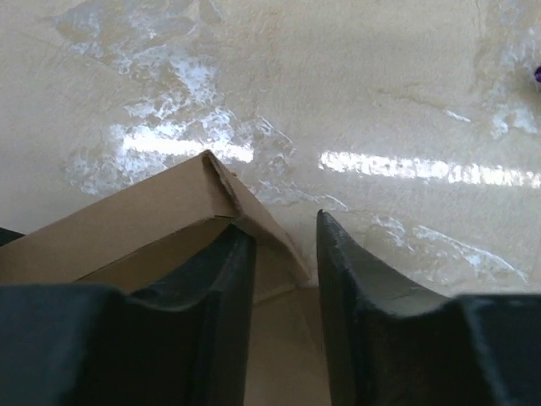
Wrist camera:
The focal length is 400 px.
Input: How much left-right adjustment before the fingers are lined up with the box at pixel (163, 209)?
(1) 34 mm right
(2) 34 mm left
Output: 2
